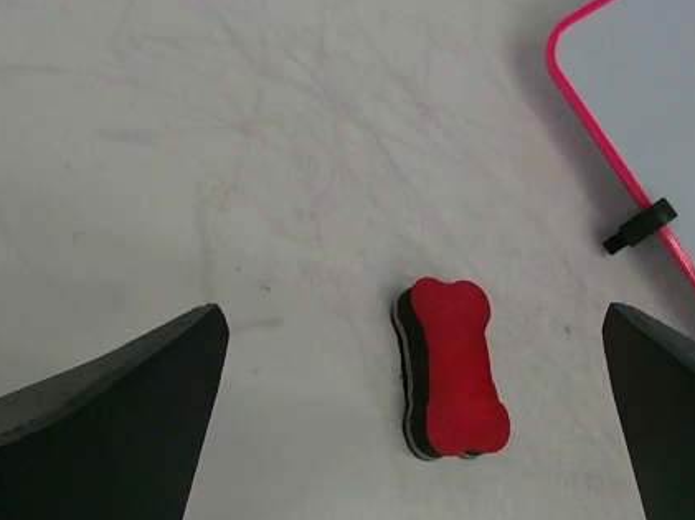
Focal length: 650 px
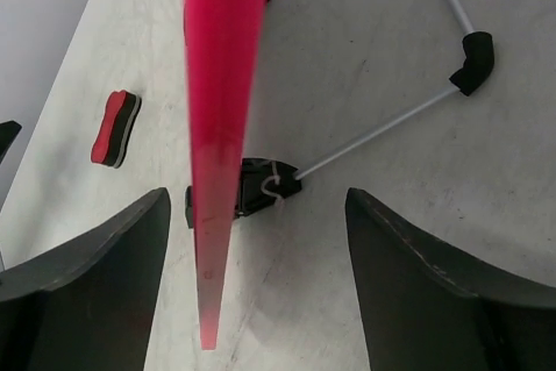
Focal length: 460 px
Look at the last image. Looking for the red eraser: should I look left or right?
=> Left.
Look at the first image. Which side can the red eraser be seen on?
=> Right.
